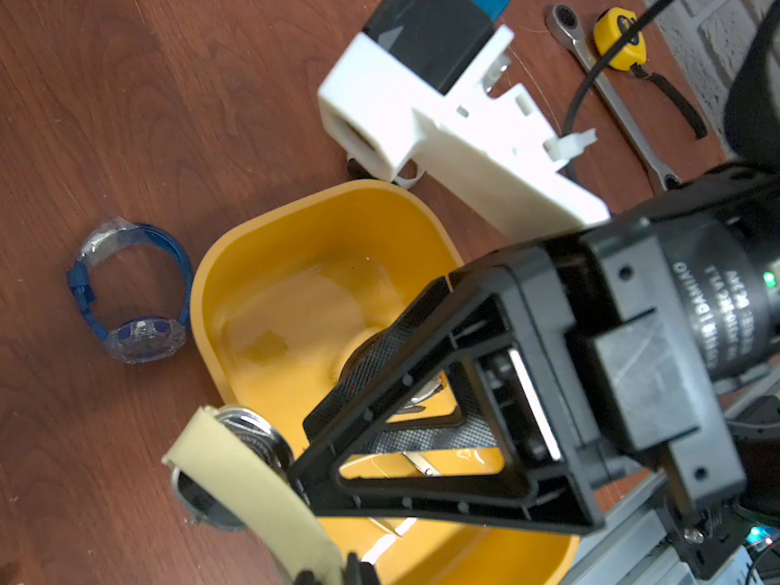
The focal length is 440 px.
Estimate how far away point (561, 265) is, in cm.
12.0
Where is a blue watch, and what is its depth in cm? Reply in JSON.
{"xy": [146, 340], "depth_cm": 23.9}
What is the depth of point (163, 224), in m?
0.285
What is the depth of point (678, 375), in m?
0.107
